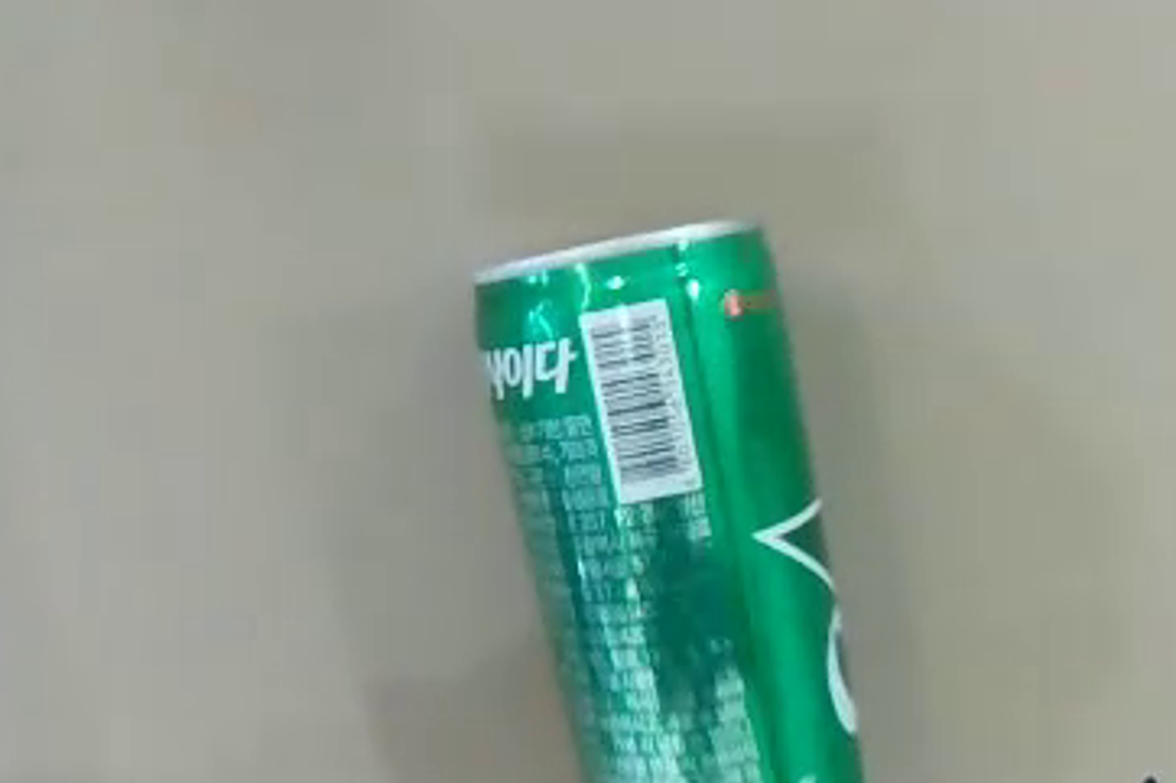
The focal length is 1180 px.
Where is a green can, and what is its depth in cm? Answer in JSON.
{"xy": [641, 378], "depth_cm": 17.9}
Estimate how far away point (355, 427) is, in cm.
22.6
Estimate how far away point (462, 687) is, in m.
0.24
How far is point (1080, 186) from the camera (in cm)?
23.1
